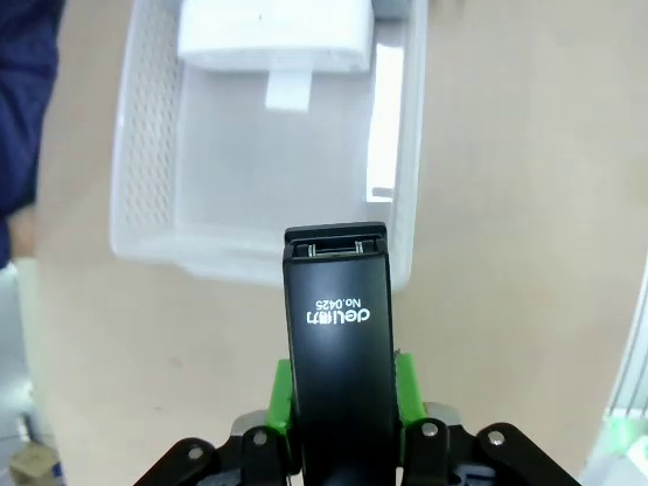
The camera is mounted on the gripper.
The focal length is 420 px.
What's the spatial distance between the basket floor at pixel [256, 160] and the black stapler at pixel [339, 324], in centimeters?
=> approx. 25.4 cm
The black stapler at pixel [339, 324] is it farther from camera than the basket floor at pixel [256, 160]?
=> no
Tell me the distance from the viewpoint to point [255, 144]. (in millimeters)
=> approx. 338 mm
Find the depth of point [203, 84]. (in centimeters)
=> approx. 33.8 cm
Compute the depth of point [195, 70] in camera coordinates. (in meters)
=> approx. 0.337 m
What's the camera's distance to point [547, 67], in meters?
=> approx. 0.295 m
